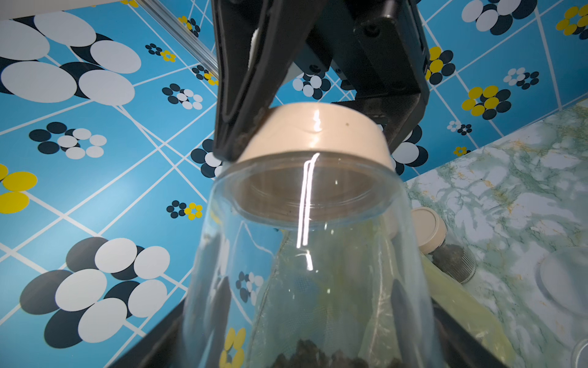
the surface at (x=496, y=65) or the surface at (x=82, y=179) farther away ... the surface at (x=496, y=65)
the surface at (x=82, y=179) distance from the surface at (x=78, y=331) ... 231 millimeters
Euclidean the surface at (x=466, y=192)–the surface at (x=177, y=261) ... 653 millimeters
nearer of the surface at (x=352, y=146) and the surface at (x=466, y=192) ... the surface at (x=352, y=146)
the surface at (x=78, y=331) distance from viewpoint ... 309 millimeters
